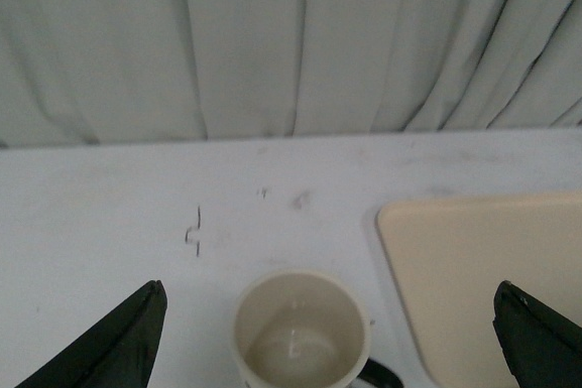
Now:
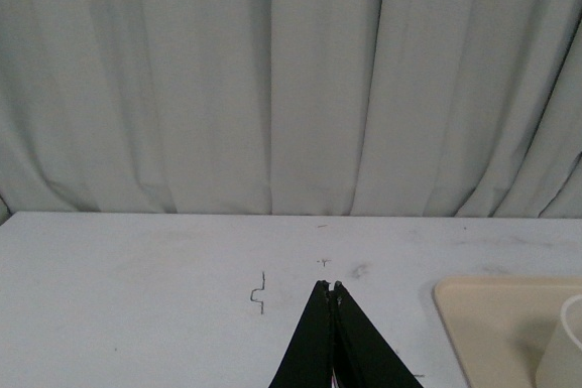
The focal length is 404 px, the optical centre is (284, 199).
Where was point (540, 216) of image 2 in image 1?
[488, 127]
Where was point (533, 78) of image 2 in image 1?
out of view
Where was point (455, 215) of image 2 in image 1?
[404, 129]
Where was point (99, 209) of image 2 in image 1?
[6, 144]
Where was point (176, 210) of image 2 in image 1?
[97, 140]
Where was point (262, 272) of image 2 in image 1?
[198, 208]
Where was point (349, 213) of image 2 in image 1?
[292, 133]
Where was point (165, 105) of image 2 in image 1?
[57, 18]
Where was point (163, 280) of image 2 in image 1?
[88, 225]
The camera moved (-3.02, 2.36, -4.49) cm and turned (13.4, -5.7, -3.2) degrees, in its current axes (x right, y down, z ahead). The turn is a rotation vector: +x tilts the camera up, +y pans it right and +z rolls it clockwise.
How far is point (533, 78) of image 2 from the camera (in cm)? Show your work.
Same point in image 1: out of view, so can't triangulate
Estimated depth ≈ 46.2 cm
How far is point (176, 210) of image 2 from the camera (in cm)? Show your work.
Same point in image 1: (97, 140)
Lens distortion: small
With the camera's turn undone = (97, 140) rotated by (-13.4, 5.7, 3.2) degrees = (146, 227)
Shift in x = 146 − 176 = -30 px
Pixels from centre = 146 − 284 = -138 px
Depth = (focal length × move right − pixels from centre × move ahead) ÷ shift = (404 × (-3.02) − (-138) × (-4.49)) ÷ (-30) = (-1220.08 − 619.62) ÷ (-30) = -1839.7 ÷ (-30) = 61.3 cm
